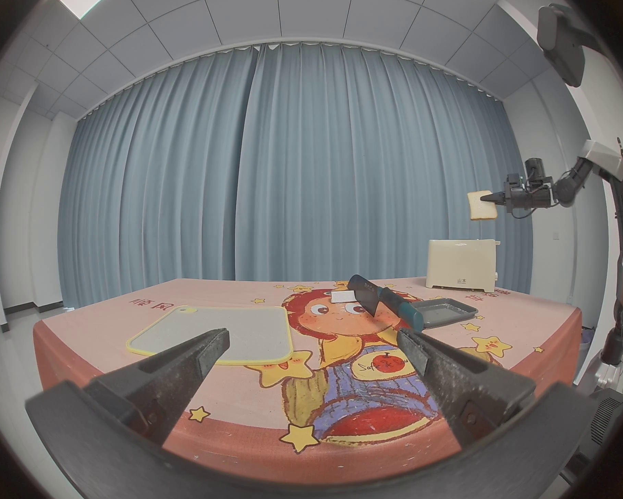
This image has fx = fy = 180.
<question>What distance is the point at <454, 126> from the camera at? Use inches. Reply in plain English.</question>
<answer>That's 46.5 in.</answer>
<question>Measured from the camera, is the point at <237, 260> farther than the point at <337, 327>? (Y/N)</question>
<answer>Y</answer>
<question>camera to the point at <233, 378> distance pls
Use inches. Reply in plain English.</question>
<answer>About 6.5 in from the camera.</answer>
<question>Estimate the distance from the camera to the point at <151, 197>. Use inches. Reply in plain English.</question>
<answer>Close to 43.2 in.</answer>
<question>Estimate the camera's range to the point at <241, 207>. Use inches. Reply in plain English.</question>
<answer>Roughly 43.6 in from the viewpoint.</answer>
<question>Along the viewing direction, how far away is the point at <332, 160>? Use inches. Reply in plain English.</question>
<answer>About 45.5 in from the camera.</answer>
